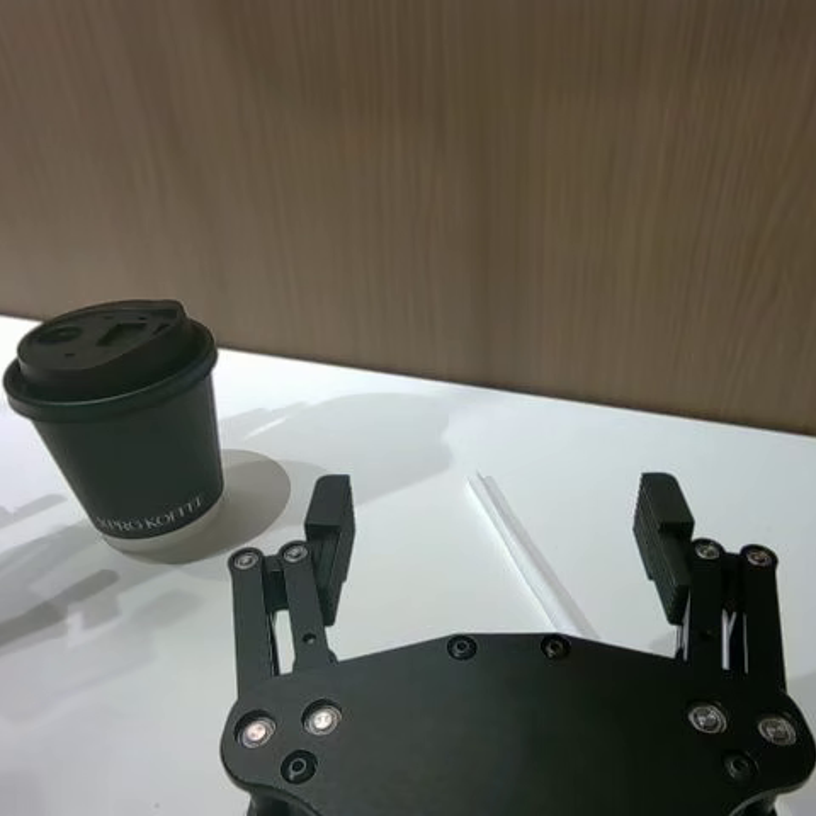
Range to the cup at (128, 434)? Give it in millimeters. 283 millimeters.
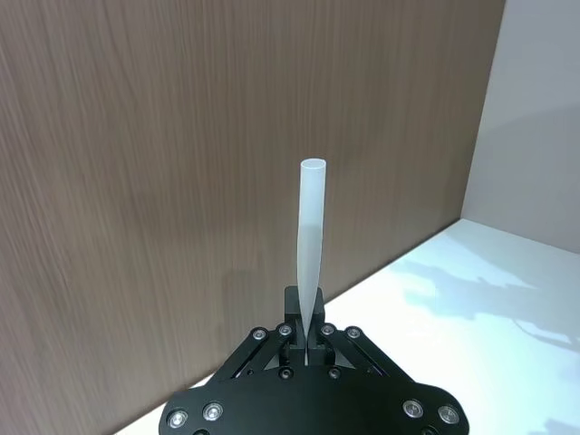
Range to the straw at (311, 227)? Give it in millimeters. 141 millimeters.
